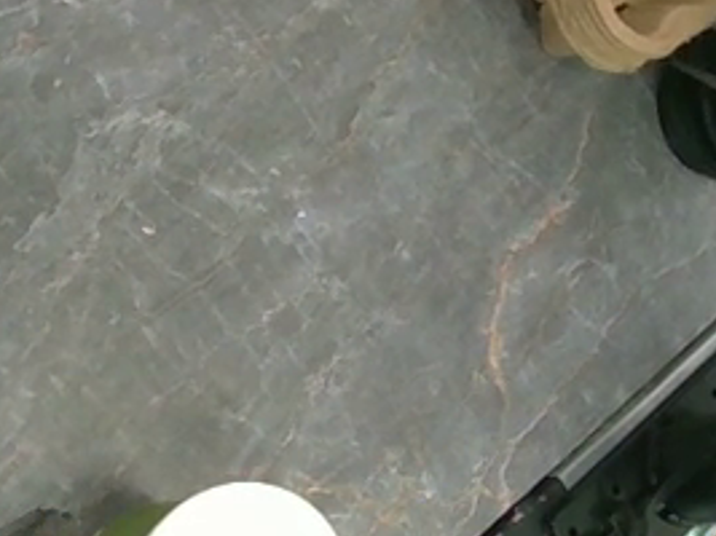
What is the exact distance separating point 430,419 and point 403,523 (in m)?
0.06

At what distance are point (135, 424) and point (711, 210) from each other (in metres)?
0.40

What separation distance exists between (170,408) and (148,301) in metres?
0.05

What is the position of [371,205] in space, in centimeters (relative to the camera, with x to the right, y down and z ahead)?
(0.8, -3.1, 60.3)

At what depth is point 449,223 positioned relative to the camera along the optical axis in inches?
24.66

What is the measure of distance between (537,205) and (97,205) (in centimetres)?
25.3

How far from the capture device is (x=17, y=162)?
1.693ft

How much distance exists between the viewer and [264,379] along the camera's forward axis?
558 millimetres

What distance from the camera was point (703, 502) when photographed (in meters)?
0.62

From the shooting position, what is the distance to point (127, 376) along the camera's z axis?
1.722 ft

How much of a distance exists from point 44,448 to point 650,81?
0.43 m

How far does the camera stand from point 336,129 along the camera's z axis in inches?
23.60

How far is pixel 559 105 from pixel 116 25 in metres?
0.26

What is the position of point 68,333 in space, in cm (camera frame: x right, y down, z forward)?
(-12.6, 3.0, 51.5)

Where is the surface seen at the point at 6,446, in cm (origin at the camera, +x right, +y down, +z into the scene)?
(-14.8, 7.6, 49.4)

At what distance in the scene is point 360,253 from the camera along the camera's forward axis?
59.5 centimetres

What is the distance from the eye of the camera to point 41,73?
0.53m

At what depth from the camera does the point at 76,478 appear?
19.96 inches
